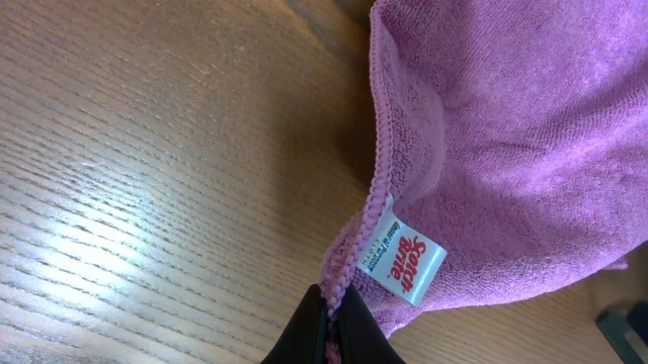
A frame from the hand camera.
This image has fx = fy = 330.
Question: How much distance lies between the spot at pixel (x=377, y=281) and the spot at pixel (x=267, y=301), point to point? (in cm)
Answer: 6.2

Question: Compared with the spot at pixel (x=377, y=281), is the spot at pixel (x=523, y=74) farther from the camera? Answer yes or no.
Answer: Yes

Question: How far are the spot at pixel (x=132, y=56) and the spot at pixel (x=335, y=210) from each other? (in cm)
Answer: 11.8

